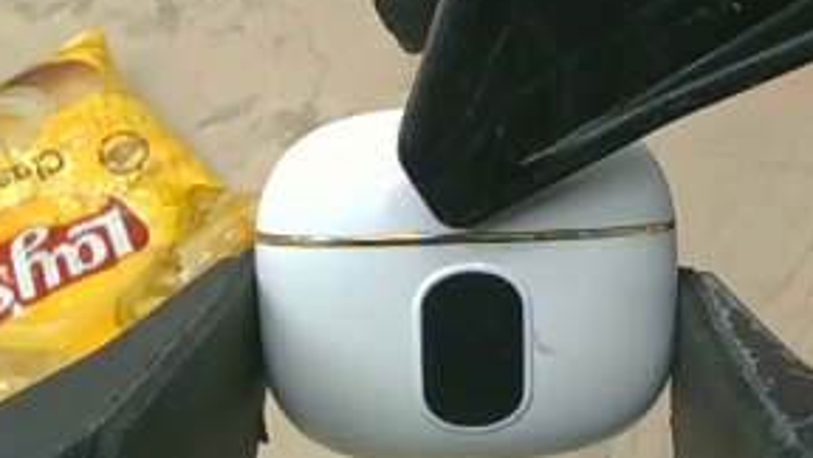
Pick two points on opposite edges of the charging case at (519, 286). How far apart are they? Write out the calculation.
Actual size ≈ 5.1 cm
Edges: (258, 286), (676, 286)
Size in the image = 676 − 258 = 418 px
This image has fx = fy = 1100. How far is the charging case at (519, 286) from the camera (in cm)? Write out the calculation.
Distance from the camera = focal length × actual size / size in the image = 1100 × 5.1 / 418 = 13.4 cm
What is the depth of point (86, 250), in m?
0.51
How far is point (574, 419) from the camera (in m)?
0.13
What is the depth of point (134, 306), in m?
0.45
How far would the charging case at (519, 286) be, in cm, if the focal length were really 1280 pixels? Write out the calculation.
Distance from the camera = focal length × actual size / size in the image = 1280 × 5.1 / 418 = 15.6 cm
